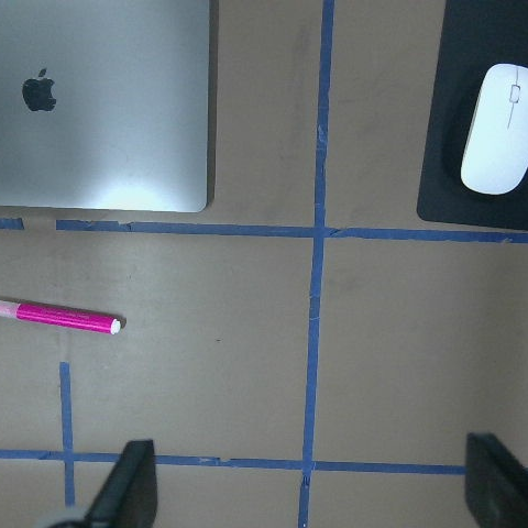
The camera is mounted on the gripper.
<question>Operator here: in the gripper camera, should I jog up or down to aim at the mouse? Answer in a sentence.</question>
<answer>Go up to aim at the mouse.</answer>
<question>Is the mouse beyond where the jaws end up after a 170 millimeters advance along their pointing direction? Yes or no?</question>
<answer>yes</answer>
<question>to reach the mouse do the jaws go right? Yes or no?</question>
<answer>yes</answer>
